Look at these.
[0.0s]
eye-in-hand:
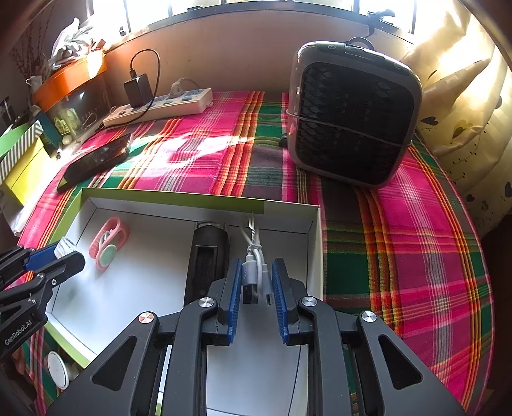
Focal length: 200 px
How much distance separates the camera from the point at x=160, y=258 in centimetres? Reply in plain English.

The camera sees the point at x=160, y=258 at a depth of 14.5 centimetres.

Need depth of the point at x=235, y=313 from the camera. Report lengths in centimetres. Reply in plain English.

The camera depth at the point at x=235, y=313 is 8.1 centimetres.

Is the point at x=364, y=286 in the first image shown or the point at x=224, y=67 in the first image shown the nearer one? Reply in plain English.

Of the point at x=364, y=286 in the first image shown and the point at x=224, y=67 in the first image shown, the shallower in depth is the point at x=364, y=286 in the first image shown.

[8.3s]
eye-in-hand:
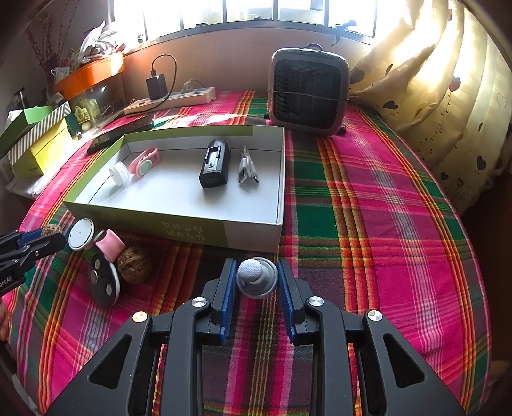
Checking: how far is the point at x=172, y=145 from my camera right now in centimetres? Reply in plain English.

Seen from the camera, the point at x=172, y=145 lies at a depth of 24.8 centimetres.

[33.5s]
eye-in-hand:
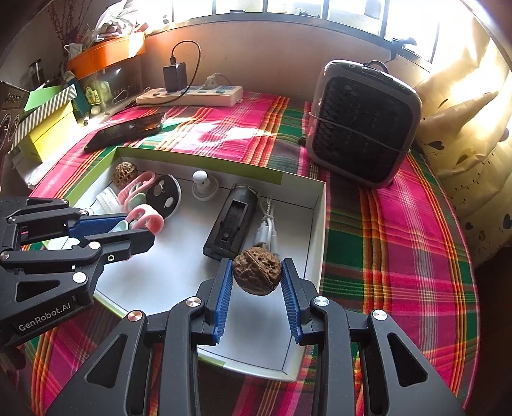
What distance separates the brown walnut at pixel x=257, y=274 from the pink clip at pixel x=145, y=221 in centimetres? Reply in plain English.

The straight-line distance between the brown walnut at pixel x=257, y=274 and the pink clip at pixel x=145, y=221 is 8.7 centimetres.

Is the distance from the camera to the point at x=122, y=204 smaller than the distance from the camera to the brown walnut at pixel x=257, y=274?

No

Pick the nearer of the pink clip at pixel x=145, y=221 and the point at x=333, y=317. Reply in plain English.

Comparing the pink clip at pixel x=145, y=221 and the point at x=333, y=317, the smaller distance from the camera belongs to the point at x=333, y=317.

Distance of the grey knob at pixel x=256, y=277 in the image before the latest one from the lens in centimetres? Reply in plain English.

Looking through the camera, the grey knob at pixel x=256, y=277 in the image before the latest one is about 9.6 centimetres away.

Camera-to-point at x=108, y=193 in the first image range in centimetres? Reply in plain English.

The depth of the point at x=108, y=193 in the first image is 15.5 centimetres.

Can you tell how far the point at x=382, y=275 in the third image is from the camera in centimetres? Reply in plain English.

The image puts the point at x=382, y=275 in the third image at a depth of 14.4 centimetres.

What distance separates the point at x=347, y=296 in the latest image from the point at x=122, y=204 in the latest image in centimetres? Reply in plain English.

The vector from the point at x=347, y=296 in the latest image to the point at x=122, y=204 in the latest image has a length of 22.1 centimetres.

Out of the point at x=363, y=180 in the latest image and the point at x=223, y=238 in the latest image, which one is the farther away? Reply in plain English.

Of the point at x=363, y=180 in the latest image and the point at x=223, y=238 in the latest image, the more distant from the viewpoint is the point at x=363, y=180 in the latest image.

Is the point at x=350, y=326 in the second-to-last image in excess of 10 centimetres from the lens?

No

